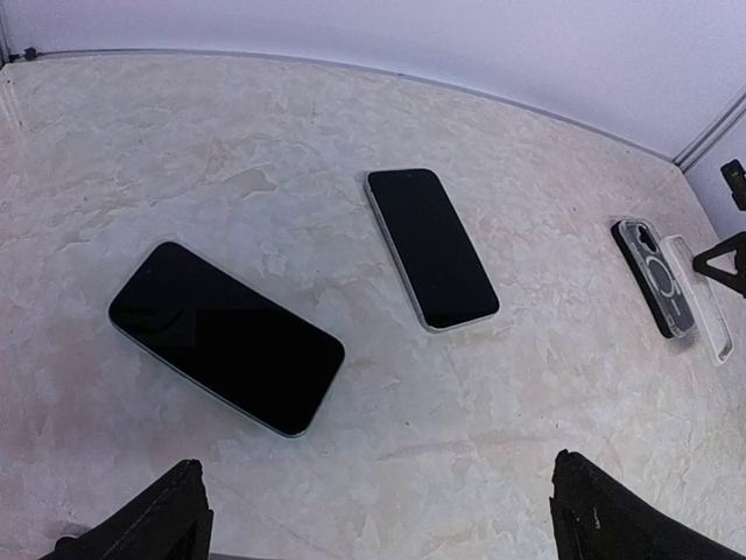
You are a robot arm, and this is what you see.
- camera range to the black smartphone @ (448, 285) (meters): 0.312
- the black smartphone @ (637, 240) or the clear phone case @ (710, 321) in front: clear phone case
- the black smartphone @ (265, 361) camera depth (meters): 0.241
